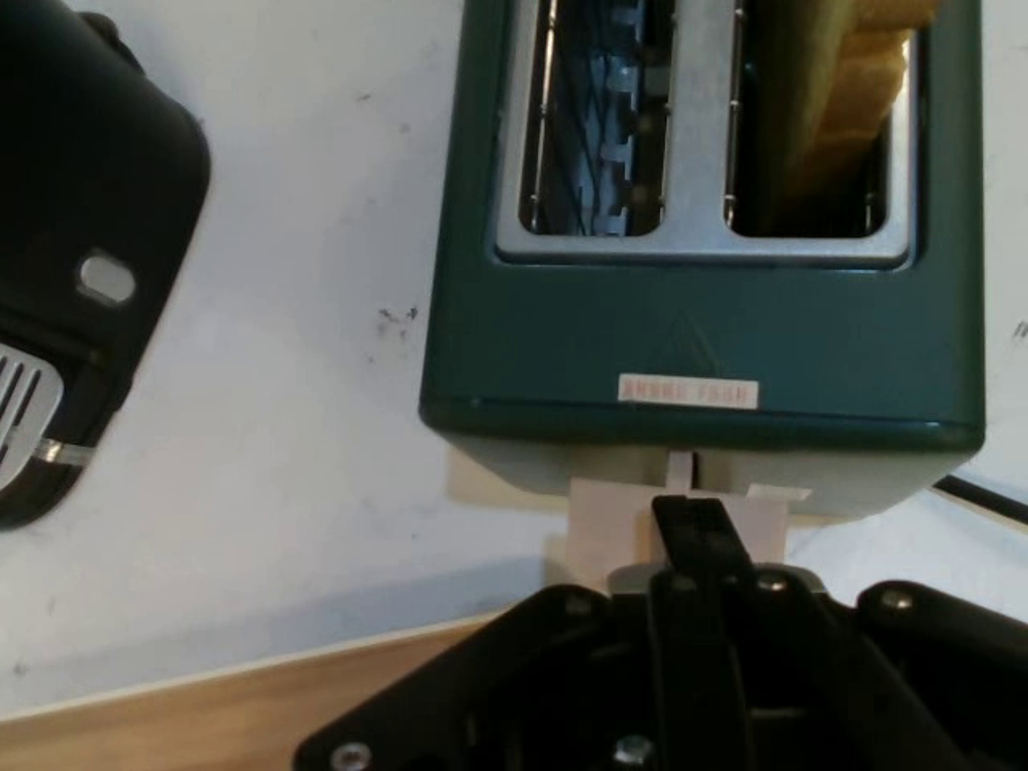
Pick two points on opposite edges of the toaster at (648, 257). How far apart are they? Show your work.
Real size ≈ 12.3 cm
Edge pixels: (437, 257), (982, 257)
Size in the image = 982 - 437 = 545 px
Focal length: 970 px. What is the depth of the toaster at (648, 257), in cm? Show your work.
Distance = focal length · real size / size in the image = 970 · 12.3 / 545 = 21.9 cm
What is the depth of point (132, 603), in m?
0.40
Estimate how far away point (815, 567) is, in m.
0.35
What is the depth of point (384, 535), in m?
0.39
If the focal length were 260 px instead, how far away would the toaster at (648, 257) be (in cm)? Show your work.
Distance = focal length · real size / size in the image = 260 · 12.3 / 545 = 5.9 cm
